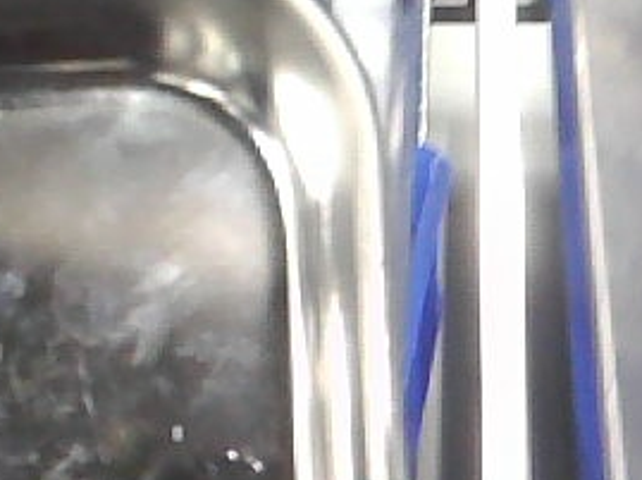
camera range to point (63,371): 17 centimetres.
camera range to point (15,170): 18 centimetres.
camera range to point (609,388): 27 centimetres.
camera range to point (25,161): 18 centimetres.
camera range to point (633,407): 26 centimetres.
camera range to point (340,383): 16 centimetres.
